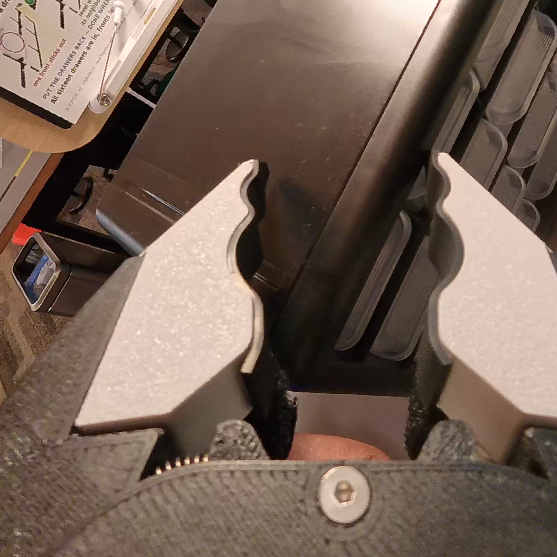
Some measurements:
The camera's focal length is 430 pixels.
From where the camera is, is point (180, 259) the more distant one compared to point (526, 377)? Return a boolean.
true
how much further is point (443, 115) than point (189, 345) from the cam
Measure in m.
0.050
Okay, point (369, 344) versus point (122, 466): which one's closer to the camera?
point (122, 466)
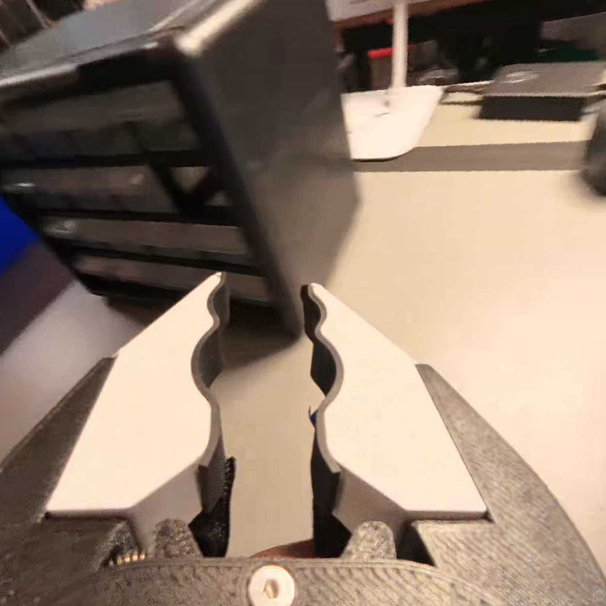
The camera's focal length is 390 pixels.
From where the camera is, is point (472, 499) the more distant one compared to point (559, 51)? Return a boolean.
false
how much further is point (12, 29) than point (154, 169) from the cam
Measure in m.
1.478
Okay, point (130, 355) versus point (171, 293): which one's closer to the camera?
point (130, 355)
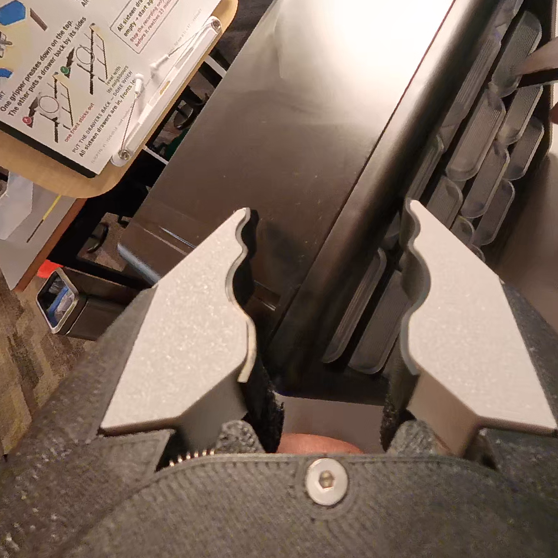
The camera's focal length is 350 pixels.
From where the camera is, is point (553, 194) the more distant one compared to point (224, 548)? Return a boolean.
true
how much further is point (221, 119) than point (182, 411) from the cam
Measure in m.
0.141
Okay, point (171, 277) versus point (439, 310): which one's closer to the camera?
point (439, 310)
